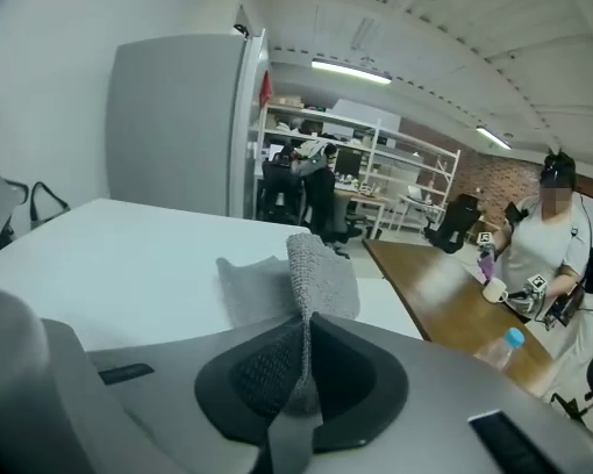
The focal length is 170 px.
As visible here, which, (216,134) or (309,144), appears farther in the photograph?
(309,144)

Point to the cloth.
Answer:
(313, 272)

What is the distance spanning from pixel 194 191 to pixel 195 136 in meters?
0.187

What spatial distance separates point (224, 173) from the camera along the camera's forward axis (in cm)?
55.1

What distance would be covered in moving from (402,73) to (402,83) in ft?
1.337

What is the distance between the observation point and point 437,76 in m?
1.697

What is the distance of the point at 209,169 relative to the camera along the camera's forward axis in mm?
538

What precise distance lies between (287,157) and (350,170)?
1208 millimetres

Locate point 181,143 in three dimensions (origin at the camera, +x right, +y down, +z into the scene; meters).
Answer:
(-0.387, -0.302, 0.486)

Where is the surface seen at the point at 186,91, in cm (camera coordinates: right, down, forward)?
(-36.3, -45.5, 40.6)

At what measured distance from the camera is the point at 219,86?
0.416m

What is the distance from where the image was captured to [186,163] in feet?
1.703

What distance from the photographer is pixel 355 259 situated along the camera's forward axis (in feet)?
7.366

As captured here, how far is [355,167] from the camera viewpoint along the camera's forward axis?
8.661 feet

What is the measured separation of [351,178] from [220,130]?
8.497ft

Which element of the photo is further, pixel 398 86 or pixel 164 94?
pixel 398 86

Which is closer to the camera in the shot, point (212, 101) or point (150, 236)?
point (150, 236)

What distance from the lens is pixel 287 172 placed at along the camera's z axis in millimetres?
1994
